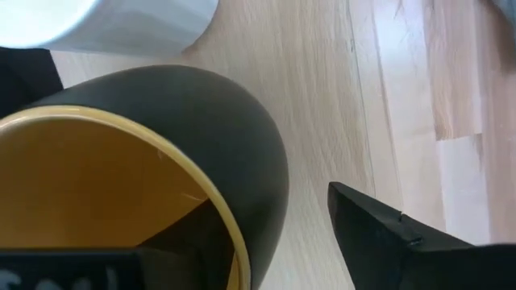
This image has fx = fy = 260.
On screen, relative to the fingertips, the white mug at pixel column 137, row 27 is higher.
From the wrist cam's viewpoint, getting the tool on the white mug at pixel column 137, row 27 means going up.
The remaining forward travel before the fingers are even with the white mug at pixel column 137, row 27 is 15 mm.
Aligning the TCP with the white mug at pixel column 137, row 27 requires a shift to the left.
